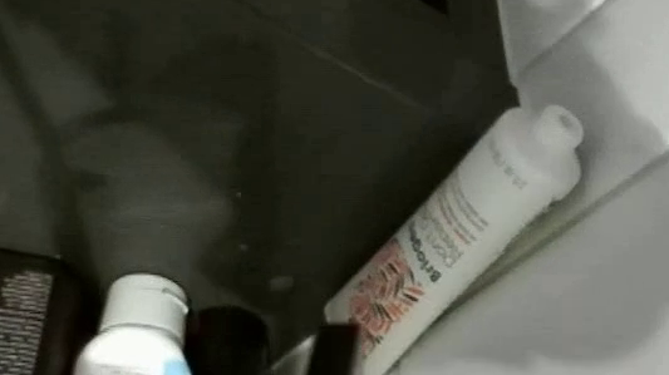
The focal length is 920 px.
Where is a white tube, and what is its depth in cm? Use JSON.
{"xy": [517, 172], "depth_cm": 25.7}
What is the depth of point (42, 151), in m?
0.278
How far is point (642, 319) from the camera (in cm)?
23.9
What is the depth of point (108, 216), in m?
0.303
